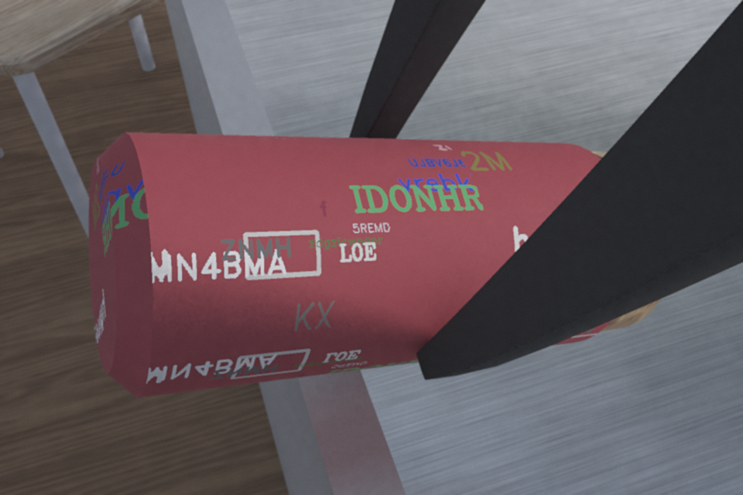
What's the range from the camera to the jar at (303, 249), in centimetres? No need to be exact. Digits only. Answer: 16
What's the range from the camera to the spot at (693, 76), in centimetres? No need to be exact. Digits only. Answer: 10
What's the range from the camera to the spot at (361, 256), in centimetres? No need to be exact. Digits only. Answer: 17
